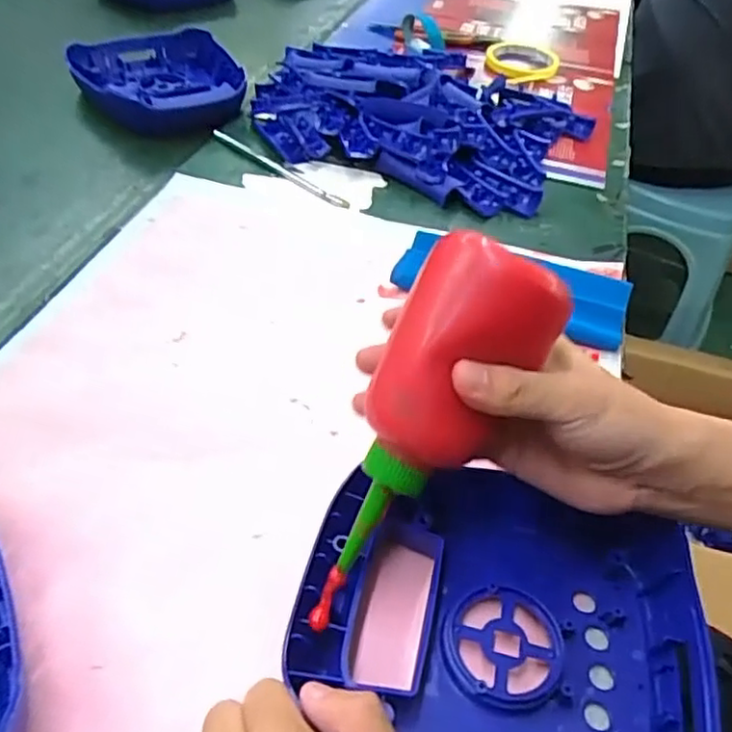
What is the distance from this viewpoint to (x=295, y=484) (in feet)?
1.218

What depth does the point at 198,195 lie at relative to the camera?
57.8 cm

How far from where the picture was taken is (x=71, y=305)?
46.4 cm

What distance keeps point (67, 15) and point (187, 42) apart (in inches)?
11.93

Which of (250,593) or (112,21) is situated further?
(112,21)

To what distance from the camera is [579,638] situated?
0.318m

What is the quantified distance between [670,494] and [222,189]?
0.450 m

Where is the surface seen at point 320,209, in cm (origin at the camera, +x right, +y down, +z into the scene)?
(-4.0, -13.8, 57.4)

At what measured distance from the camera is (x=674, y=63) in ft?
3.824

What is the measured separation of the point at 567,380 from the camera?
282 mm

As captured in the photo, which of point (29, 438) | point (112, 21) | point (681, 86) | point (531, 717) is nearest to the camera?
point (531, 717)

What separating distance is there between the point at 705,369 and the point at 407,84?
2.474 feet

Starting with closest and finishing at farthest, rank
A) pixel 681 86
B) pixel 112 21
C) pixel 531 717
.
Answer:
pixel 531 717, pixel 112 21, pixel 681 86

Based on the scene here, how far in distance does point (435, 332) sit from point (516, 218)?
1.208 ft

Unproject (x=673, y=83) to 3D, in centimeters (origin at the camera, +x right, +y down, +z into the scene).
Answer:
(55.6, -51.1, 118.1)

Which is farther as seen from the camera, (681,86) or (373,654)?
(681,86)

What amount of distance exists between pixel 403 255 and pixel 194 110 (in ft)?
0.953

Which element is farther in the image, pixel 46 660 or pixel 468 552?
pixel 468 552

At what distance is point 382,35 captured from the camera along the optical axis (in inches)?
34.12

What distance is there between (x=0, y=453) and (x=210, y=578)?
0.148m

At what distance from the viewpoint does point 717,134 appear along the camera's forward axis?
1.236 m

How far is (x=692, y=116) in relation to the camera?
1217 mm

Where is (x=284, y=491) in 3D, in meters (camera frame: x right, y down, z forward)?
(-0.046, 0.071, 0.368)
